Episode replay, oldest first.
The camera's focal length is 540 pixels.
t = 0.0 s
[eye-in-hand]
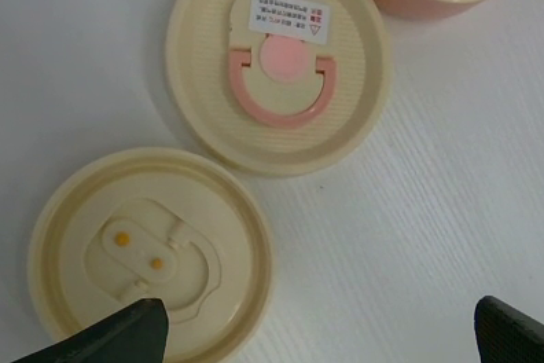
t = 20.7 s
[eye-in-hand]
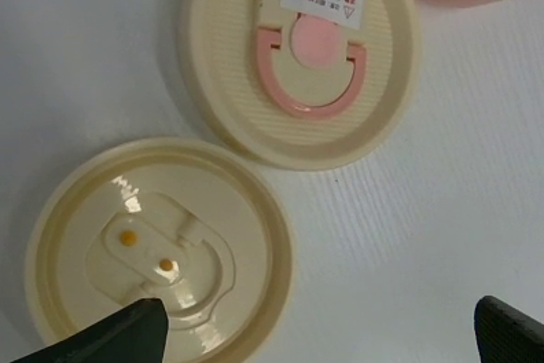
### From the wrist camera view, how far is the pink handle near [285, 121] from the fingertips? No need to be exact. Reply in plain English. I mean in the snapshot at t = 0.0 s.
Estimated at 14 cm.

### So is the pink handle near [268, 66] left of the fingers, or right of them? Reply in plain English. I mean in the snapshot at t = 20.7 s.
Left, I think.

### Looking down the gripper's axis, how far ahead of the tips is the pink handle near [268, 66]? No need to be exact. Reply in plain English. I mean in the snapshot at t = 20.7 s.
Estimated 13 cm.

